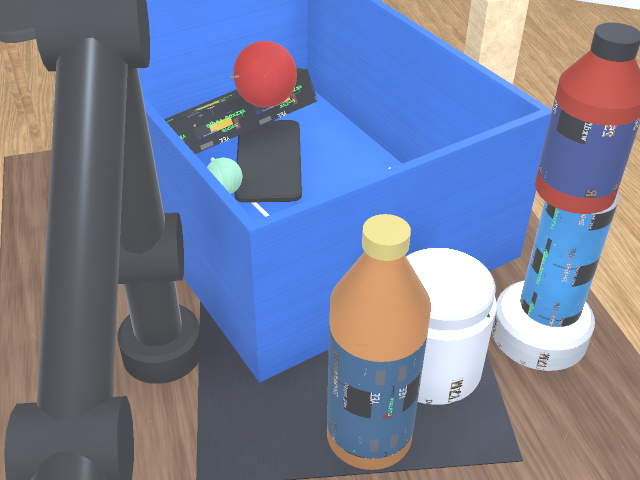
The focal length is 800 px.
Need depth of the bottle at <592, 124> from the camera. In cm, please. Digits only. 53.7
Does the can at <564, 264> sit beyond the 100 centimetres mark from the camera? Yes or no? no
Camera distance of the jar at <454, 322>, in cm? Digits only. 59.4
